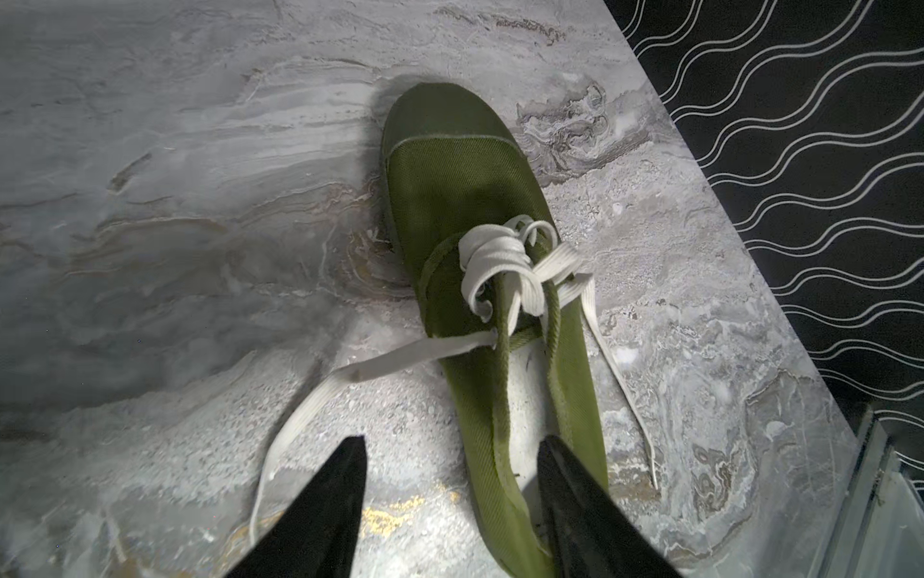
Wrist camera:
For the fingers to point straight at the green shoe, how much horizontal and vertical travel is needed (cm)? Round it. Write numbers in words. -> right: zero centimetres, up: seven centimetres
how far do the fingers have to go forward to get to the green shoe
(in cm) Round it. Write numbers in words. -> thirteen centimetres
